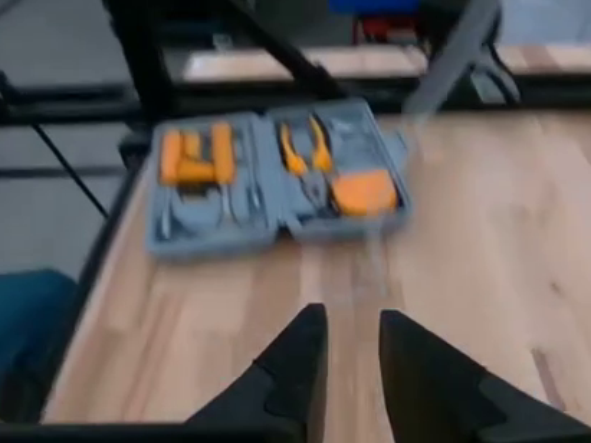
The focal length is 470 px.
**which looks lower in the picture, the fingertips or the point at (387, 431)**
the point at (387, 431)

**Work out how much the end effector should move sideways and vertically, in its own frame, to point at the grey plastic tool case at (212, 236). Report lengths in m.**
left 0.100 m, down 0.082 m

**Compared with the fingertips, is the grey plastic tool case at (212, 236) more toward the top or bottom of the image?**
top

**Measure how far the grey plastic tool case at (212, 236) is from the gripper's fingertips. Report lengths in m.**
0.325 m

